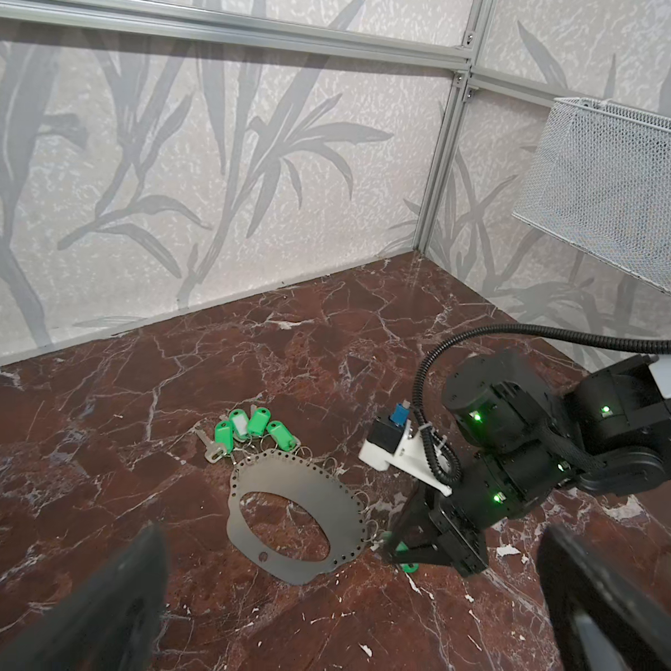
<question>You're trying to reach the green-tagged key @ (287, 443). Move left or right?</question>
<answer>Left</answer>
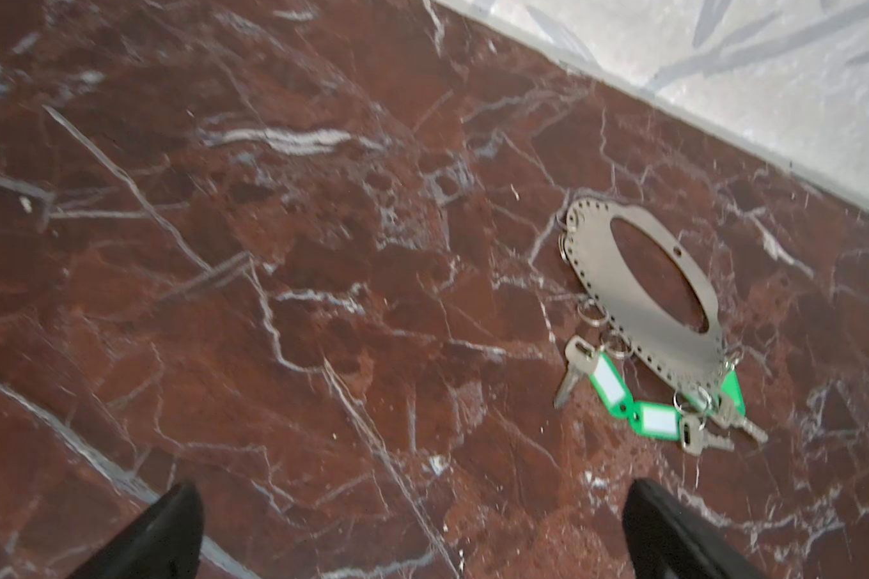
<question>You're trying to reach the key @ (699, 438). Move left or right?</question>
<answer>Right</answer>
